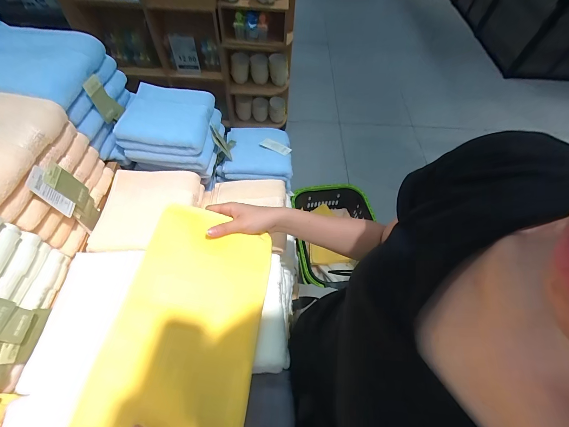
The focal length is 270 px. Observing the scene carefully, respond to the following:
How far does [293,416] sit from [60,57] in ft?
2.30

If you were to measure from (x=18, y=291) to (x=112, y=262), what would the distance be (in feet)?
0.35

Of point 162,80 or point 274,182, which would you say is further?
point 162,80

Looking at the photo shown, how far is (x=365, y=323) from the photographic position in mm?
277

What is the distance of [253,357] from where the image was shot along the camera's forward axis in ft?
1.25

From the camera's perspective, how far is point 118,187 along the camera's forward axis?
52.3 centimetres

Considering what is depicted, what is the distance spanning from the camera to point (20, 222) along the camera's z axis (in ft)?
1.17

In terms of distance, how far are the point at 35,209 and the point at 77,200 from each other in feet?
0.20

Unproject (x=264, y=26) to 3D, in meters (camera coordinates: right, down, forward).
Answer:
(-0.112, -1.021, 1.479)

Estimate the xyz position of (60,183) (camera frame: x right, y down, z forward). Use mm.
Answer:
(-334, -45, 403)

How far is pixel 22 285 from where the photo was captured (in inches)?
14.10

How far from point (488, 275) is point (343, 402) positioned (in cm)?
18.1

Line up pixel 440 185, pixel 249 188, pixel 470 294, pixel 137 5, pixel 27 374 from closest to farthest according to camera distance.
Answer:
pixel 470 294
pixel 440 185
pixel 27 374
pixel 249 188
pixel 137 5

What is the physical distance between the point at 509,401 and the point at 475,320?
0.05 m

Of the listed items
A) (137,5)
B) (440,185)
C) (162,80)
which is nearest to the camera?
(440,185)

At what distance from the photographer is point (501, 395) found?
0.16m

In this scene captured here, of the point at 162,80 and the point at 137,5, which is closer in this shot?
the point at 137,5

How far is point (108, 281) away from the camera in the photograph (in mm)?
410

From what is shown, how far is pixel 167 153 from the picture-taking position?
1.786 feet

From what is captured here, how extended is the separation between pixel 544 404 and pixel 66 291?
20.66 inches

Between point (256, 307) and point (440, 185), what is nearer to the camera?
point (440, 185)

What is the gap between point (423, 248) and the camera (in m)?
0.26

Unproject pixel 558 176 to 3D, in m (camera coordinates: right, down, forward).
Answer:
(0.196, -0.026, 0.193)
